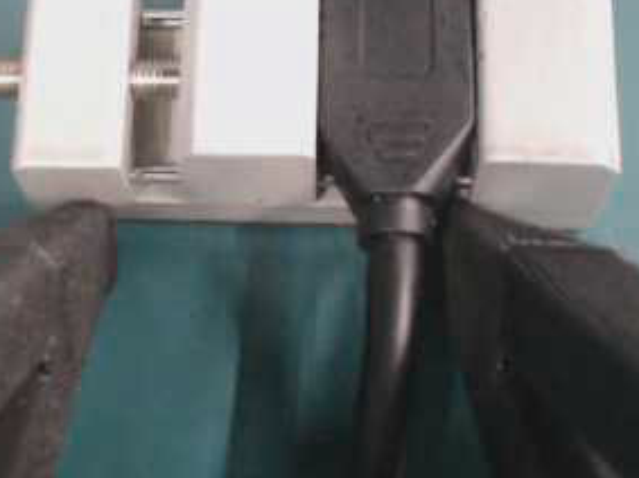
Is the point at [398, 66] nearer than 22 centimetres to the camera or not? Reply YES or NO.
YES.
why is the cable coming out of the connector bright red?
it isn't red, the cable is black.
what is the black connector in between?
it's between two of the pale blocks of the vise-like fixture.
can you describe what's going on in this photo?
a black cable connector sits between the pale blocks of what looks like a small metal vise, with its cable running down toward the camera. dark gripper fingers show at the left and right edges, and the surface underneath is teal.
